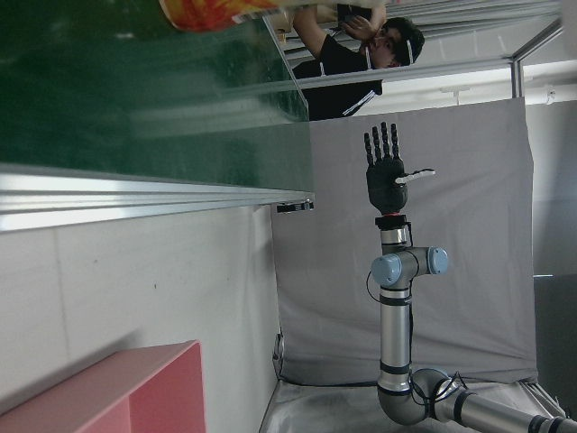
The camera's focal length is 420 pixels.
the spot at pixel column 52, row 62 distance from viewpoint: 0.15 m
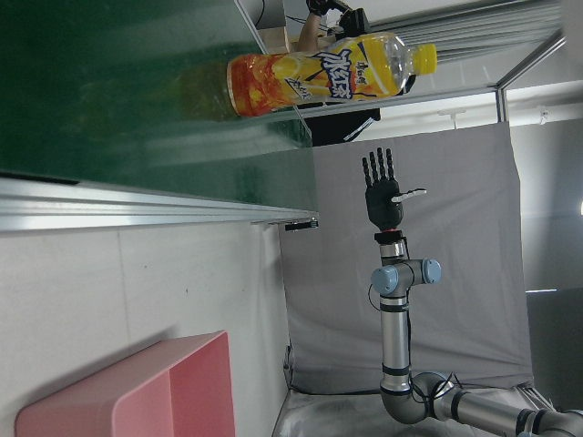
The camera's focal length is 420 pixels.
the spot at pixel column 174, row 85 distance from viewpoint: 0.30 m
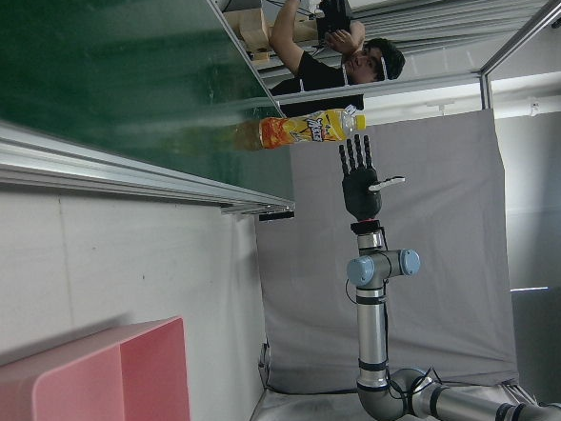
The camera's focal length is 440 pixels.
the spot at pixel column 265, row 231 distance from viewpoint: 1.71 m
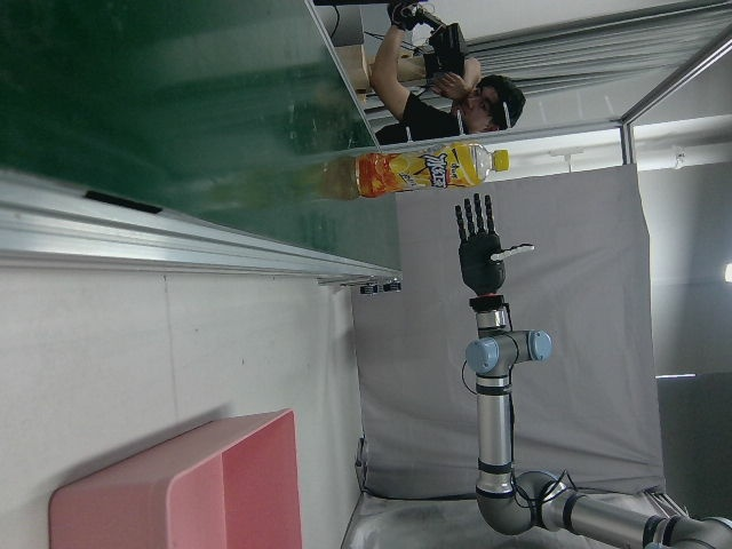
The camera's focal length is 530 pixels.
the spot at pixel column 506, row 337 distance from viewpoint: 1.26 m
